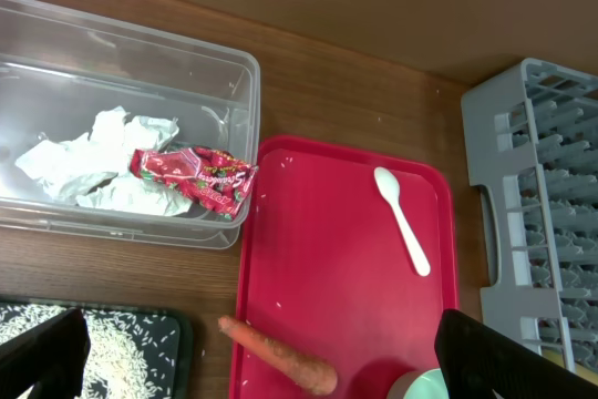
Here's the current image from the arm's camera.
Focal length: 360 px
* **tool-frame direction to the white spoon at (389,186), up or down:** down
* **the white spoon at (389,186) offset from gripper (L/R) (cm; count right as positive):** 17.0
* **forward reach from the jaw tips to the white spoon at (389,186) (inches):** 14.9
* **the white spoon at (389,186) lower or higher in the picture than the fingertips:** higher
